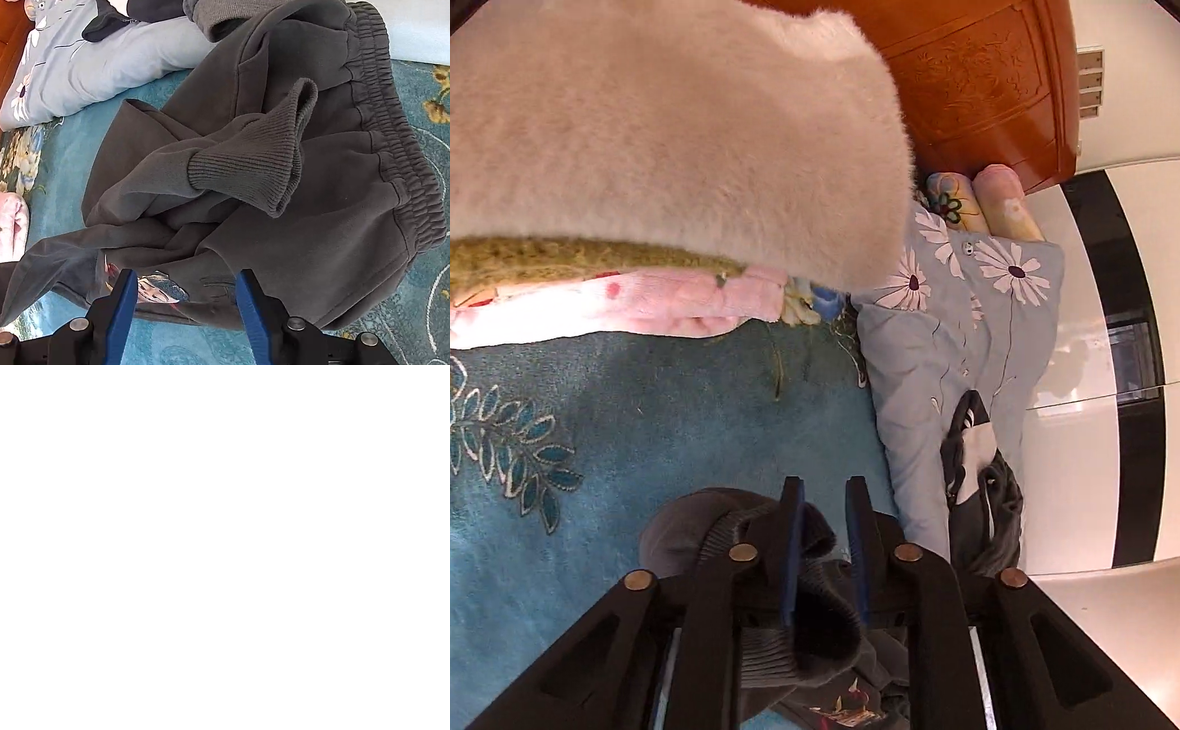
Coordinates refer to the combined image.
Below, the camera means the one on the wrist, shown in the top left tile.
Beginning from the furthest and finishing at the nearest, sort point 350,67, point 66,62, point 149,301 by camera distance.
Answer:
point 66,62 > point 149,301 > point 350,67

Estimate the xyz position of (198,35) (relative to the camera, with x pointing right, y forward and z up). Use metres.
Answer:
(-0.023, 0.252, 0.164)

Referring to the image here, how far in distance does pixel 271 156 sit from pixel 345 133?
10.1 cm

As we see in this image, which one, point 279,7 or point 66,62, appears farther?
point 66,62

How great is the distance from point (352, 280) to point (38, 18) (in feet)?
3.14

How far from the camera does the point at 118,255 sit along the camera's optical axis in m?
0.20

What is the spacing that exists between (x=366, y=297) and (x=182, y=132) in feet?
0.67

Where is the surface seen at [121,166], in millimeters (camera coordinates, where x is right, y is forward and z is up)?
(-105, 249, 18)

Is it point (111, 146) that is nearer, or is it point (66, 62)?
point (111, 146)

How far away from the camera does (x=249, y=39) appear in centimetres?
17.4

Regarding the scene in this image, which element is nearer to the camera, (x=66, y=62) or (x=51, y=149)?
(x=66, y=62)

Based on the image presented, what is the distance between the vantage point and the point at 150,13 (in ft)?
0.95

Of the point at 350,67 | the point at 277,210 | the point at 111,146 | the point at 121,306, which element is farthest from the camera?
the point at 111,146

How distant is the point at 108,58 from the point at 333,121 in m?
0.32

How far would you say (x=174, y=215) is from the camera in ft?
0.66

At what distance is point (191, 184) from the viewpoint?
0.449 ft

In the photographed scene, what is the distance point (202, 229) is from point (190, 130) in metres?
0.09

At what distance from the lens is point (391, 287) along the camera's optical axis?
0.464 feet

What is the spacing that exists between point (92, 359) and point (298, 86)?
14.3 centimetres

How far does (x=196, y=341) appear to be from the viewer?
0.754ft

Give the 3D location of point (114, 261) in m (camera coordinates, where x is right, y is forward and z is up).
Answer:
(-0.094, 0.198, -0.067)

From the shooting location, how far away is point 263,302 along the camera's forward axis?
0.290 ft

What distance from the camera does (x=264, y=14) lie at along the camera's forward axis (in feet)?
0.54
